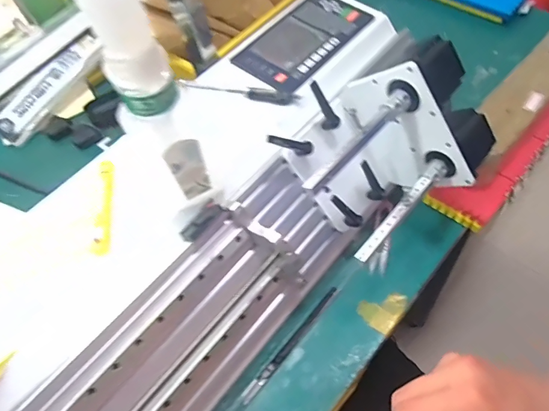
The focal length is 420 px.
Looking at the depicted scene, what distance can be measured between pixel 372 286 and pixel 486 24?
53.0 centimetres

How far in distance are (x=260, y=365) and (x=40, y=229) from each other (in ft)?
0.849

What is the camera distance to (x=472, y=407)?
0.776ft

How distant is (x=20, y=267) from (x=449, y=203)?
1.538 ft

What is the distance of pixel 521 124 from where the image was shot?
1.547 feet

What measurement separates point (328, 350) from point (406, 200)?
7.27 inches

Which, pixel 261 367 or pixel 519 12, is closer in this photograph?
pixel 261 367

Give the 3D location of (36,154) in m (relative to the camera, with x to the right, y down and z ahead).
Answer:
(-0.351, -0.074, 0.675)

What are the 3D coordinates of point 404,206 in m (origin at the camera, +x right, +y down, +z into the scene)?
(0.128, 0.002, 0.394)

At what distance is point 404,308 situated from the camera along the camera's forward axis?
459 mm

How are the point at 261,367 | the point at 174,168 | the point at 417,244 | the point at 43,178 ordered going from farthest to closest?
the point at 43,178 → the point at 417,244 → the point at 261,367 → the point at 174,168

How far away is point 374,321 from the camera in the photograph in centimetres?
45.6

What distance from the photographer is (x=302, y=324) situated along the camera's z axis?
1.528 feet

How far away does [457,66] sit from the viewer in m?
0.393

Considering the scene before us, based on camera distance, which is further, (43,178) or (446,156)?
(43,178)

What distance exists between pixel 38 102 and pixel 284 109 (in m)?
0.433

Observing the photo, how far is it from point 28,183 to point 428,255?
56.5 centimetres

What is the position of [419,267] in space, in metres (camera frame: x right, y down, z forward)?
(0.178, 0.076, 0.486)

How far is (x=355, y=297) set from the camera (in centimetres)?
46.9

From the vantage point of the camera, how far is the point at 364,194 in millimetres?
482

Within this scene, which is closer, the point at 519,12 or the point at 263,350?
the point at 263,350

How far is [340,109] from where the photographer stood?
1.536 feet

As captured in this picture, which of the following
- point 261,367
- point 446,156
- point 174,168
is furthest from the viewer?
point 261,367
